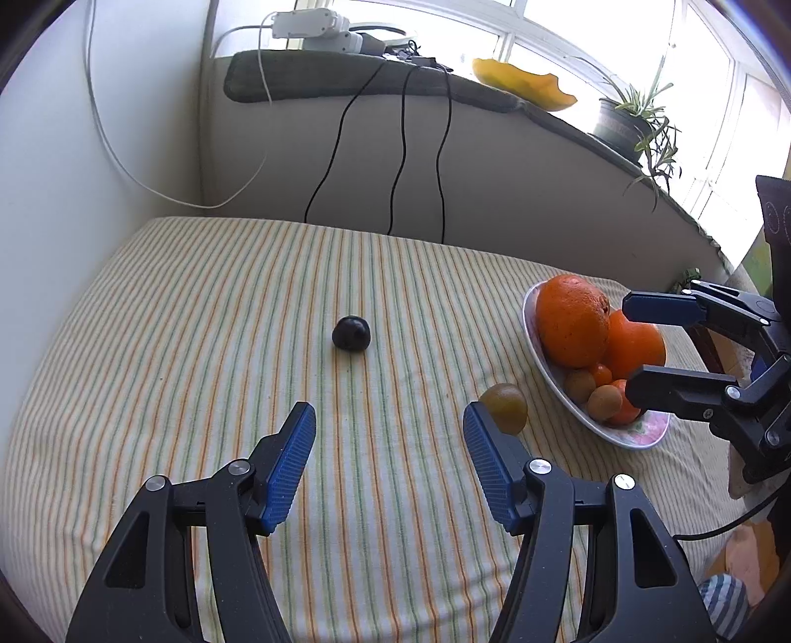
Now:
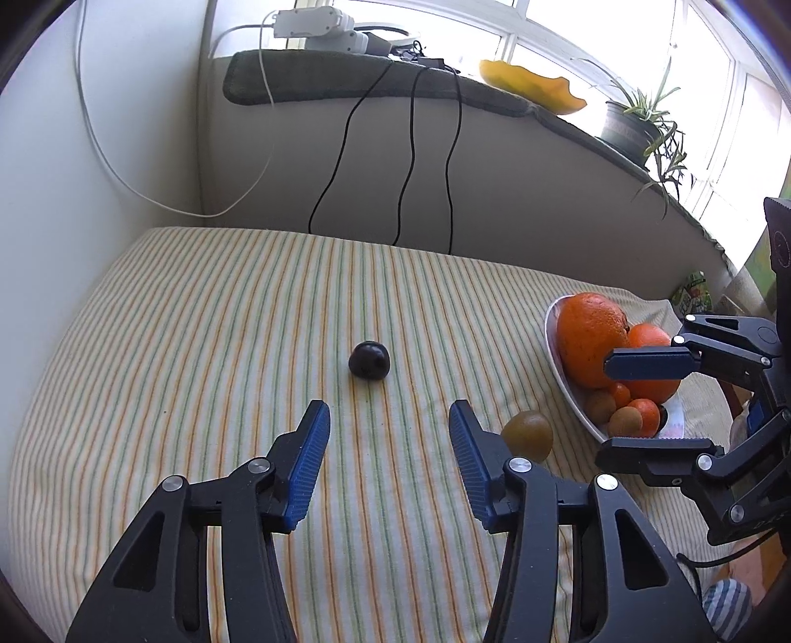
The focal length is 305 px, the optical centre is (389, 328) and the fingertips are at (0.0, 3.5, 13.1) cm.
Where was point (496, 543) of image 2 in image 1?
[469, 510]
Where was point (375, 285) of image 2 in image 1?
[362, 269]
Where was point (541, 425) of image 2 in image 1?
[514, 396]
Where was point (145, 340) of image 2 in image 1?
[145, 318]
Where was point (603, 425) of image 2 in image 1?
[583, 404]
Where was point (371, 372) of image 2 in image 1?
[352, 344]
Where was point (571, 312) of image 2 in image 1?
[549, 293]
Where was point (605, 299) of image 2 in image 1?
[584, 281]
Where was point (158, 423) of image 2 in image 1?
[154, 390]
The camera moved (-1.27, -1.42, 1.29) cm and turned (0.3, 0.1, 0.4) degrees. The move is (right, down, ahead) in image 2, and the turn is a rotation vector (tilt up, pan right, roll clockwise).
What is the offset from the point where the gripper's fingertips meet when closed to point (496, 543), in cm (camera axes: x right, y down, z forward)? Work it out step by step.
Same point in image 1: (469, 510)
Lens distortion: too large to triangulate
Depth by eye ≈ 12.1 cm
Right of the camera ≈ 5.5 cm
Down from the camera ≈ 11.1 cm
Offset = (right, down, depth) − fingertips = (5.5, 11.1, 12.1) − (0.0, 3.5, 13.1) = (5.5, 7.6, -1.0) cm
Would the fingertips close on that exact spot? no
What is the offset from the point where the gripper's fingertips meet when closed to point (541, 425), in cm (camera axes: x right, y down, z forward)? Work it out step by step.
Same point in image 1: (514, 396)
Lens distortion: too large to triangulate
Depth by eye ≈ 14.9 cm
Right of the camera ≈ 8.5 cm
Down from the camera ≈ 5.4 cm
Offset = (right, down, depth) − fingertips = (8.5, 5.4, 14.9) − (0.0, 3.5, 13.1) = (8.5, 1.9, 1.8) cm
Would the fingertips close on that exact spot? no
